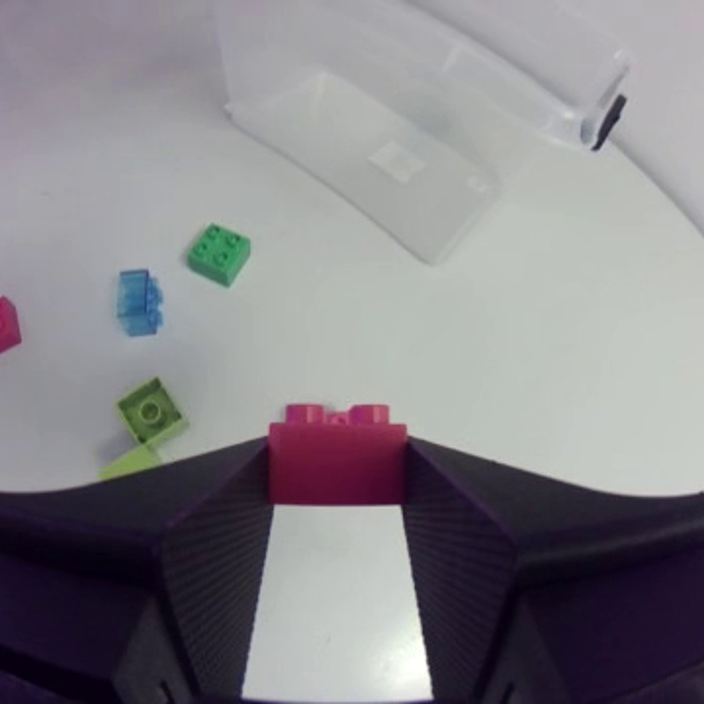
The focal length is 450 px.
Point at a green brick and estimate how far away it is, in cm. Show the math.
Position in the image: (220, 247)
Opposite edges: (207, 277), (230, 231)
Size in the image = √((230 - 207)² + (277 - 231)²) = 51 px
True size ≈ 3.4 cm
Distance from the camera = focal length · true size / size in the image = 450 · 3.4 / 51 = 30.0 cm
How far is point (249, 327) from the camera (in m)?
0.285
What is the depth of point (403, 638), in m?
0.218
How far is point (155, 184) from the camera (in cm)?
32.0
